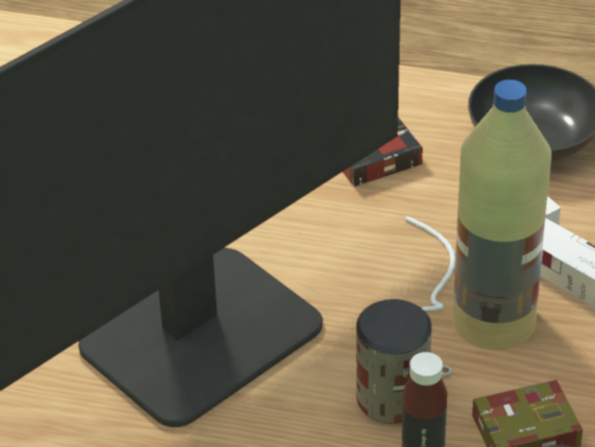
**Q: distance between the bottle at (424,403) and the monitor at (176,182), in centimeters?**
32

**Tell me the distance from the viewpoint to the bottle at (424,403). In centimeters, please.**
180

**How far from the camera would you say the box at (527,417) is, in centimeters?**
188

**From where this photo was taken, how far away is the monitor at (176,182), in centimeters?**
183

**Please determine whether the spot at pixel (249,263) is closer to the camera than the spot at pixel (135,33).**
no

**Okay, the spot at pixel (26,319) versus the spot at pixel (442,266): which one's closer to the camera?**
spot at pixel (26,319)

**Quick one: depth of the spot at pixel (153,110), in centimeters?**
176

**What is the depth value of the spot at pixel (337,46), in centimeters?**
191

